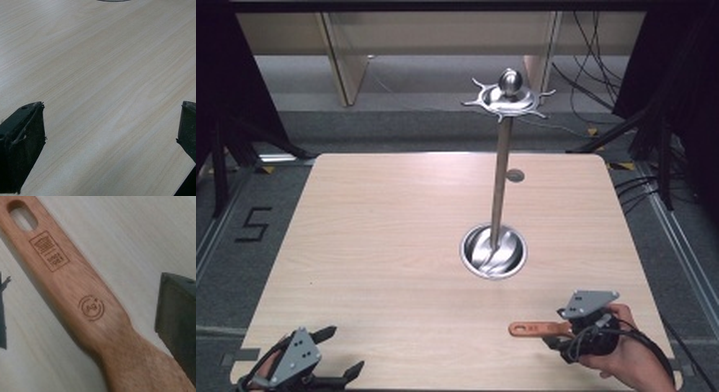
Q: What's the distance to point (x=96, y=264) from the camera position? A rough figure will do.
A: Roughly 15 centimetres
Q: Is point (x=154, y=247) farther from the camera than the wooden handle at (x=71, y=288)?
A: Yes
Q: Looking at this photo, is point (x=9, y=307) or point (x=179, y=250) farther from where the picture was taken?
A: Point (x=179, y=250)
